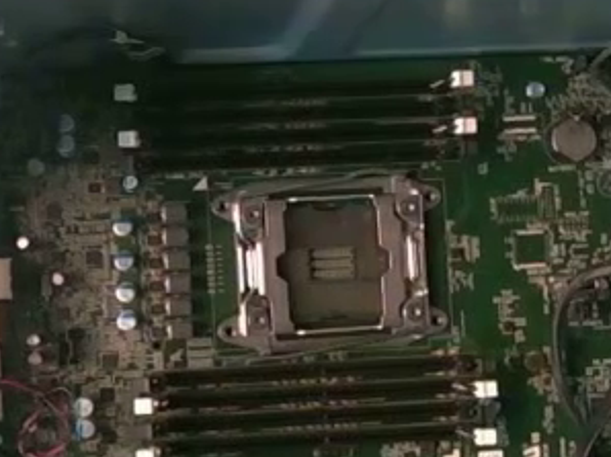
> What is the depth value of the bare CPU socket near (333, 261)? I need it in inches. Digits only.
14.4
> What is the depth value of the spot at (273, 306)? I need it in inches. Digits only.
13.9
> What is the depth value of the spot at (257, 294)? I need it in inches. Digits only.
14.0
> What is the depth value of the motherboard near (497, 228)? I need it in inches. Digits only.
15.1
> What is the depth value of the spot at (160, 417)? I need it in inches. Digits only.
13.5
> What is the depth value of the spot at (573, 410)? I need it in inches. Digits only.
14.8
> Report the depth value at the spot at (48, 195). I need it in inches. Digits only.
13.7
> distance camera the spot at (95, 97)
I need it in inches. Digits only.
13.9
